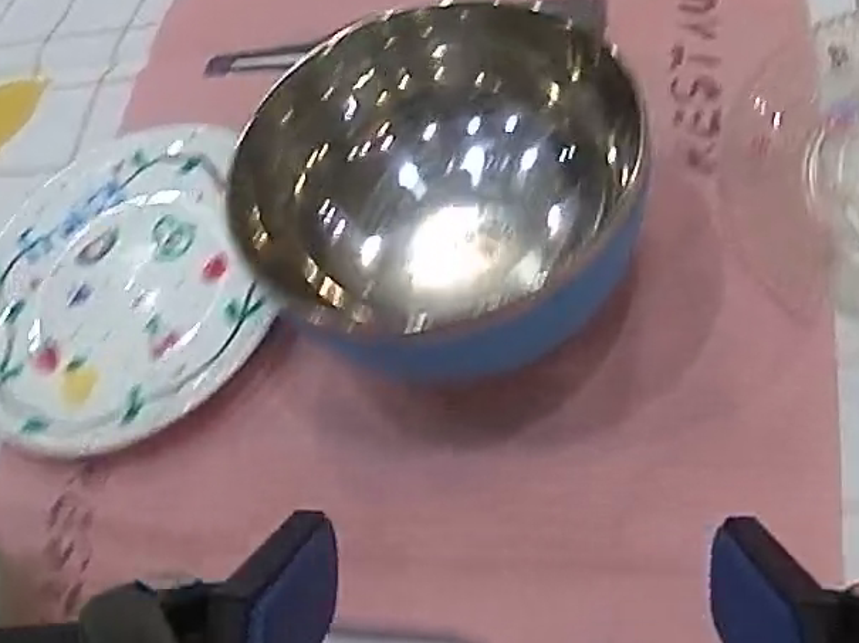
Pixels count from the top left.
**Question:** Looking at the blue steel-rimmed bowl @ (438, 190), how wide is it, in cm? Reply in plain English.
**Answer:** The real width of the blue steel-rimmed bowl @ (438, 190) is roughly 12.6cm.

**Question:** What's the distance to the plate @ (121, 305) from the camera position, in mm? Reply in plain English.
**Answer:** From the viewpoint of this photo, the plate @ (121, 305) is 390mm away.

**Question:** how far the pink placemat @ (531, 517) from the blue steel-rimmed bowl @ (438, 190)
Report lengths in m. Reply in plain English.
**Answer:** Between the pink placemat @ (531, 517) and the blue steel-rimmed bowl @ (438, 190), the distance is 0.109m.

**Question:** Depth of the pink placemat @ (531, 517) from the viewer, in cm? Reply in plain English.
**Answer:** The camera sees the pink placemat @ (531, 517) at a depth of 31.8cm.

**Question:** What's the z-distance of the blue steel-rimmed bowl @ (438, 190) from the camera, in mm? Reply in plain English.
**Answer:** The blue steel-rimmed bowl @ (438, 190) lies at roughly 344mm from the camera.

